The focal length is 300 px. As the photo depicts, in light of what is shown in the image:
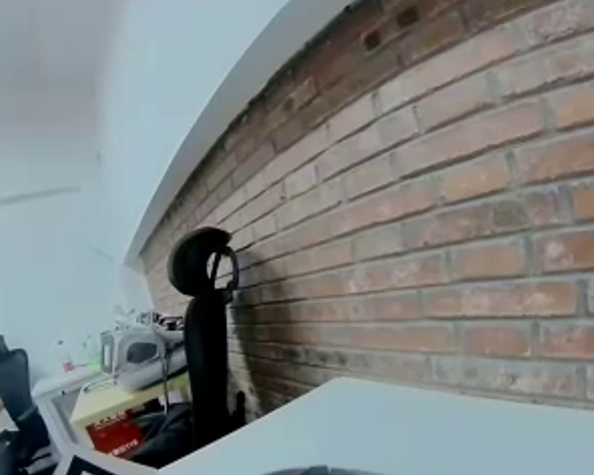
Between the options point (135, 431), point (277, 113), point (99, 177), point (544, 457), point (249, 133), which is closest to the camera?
point (544, 457)

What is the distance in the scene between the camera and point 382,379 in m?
0.515

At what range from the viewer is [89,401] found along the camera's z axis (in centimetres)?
90.7

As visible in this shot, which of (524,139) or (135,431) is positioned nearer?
(524,139)

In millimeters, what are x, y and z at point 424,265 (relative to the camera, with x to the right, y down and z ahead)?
(193, 37, 442)

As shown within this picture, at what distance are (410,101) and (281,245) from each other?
417mm

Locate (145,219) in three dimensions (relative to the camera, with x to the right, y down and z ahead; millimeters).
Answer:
(-656, -99, 1331)

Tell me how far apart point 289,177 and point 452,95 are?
0.376m

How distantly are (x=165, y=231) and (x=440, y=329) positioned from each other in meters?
1.380

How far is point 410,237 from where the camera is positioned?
0.461m

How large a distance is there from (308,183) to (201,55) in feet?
1.252

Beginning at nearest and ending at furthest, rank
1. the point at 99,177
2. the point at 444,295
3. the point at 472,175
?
the point at 472,175, the point at 444,295, the point at 99,177

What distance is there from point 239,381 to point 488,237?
97.8 cm

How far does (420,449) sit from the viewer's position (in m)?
0.290

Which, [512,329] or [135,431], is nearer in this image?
[512,329]

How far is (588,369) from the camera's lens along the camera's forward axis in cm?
24.7

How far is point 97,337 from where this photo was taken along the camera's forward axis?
1869 mm

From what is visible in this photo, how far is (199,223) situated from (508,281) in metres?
1.009

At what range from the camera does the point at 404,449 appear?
30.1 centimetres

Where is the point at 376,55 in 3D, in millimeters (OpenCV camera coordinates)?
(118, -305, 485)

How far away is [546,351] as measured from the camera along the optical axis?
293 mm

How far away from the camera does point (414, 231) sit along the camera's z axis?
45.4cm

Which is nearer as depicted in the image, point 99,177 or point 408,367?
point 408,367
